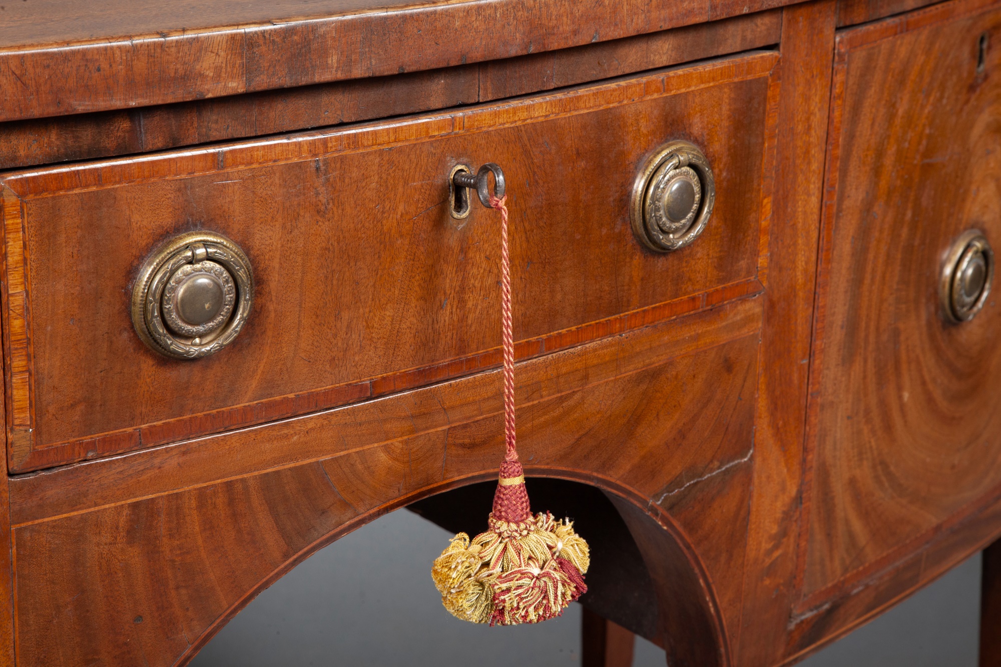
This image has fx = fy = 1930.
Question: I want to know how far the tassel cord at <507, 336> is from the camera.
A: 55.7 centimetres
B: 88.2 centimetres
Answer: B: 88.2 centimetres

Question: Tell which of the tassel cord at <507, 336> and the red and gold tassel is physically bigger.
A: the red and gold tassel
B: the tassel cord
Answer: A: the red and gold tassel

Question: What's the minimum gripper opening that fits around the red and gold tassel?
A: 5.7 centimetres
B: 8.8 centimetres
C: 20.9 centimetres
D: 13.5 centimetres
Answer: A: 5.7 centimetres

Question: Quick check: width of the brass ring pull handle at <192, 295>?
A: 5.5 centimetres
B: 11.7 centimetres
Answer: A: 5.5 centimetres

